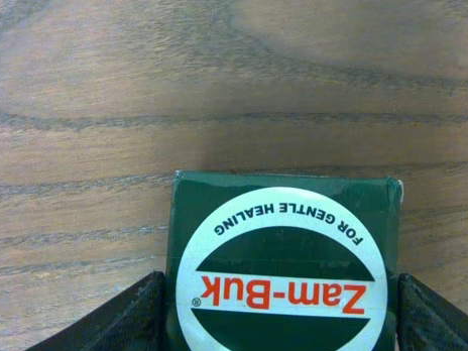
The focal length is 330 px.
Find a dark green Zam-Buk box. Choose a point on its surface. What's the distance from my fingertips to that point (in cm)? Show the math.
Where the fingertips would meet: at (279, 300), depth: about 9.5 cm
Dark green Zam-Buk box: at (281, 253), depth: about 8.5 cm
Forward = object depth - fingertip depth = 8.5 - 9.5 = -1.0 cm
Right of the fingertips: about 0.1 cm
Down from the fingertips: about -1.6 cm
Distance = sqrt(forward^2 + right^2 + down^2) = sqrt((-1.0)^2 + 0.1^2 + (-1.6)^2) = 1.9 cm
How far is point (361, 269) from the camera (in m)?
0.085
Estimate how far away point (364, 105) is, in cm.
11.3
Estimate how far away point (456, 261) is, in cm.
11.1
